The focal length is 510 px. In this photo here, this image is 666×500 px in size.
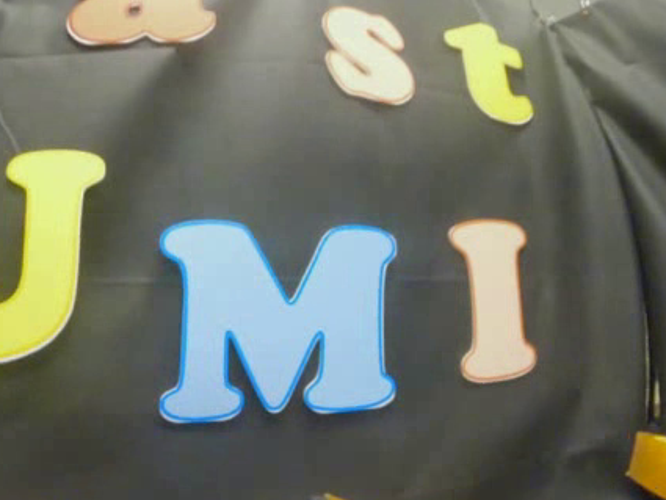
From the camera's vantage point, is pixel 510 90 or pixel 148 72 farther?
pixel 510 90

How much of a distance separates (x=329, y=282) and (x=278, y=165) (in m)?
0.216

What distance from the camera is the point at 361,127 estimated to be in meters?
0.831

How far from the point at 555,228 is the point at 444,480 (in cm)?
59.2

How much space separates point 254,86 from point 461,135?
1.327 feet

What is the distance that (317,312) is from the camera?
2.400 ft

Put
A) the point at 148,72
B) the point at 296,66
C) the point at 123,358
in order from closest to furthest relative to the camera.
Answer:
the point at 123,358 < the point at 148,72 < the point at 296,66

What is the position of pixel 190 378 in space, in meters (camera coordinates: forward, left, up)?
(0.640, 0.189, -0.200)

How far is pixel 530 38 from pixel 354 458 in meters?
1.160

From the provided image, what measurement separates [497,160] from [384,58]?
12.00 inches

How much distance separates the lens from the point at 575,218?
39.81 inches

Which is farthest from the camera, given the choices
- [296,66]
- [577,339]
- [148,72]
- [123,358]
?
[577,339]

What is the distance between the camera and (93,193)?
24.97 inches

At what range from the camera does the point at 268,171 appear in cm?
74.8

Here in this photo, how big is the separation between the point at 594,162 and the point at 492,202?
407 mm

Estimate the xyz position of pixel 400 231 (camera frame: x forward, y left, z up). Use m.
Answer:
(0.819, -0.112, 0.035)

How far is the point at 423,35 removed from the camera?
3.141 ft

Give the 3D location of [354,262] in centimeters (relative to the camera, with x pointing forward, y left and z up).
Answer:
(76.9, -3.5, -2.1)

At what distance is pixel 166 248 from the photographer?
25.95 inches

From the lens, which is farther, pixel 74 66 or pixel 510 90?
pixel 510 90

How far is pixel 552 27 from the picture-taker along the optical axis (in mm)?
1184

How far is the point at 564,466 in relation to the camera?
2.939ft

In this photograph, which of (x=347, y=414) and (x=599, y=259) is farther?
(x=599, y=259)
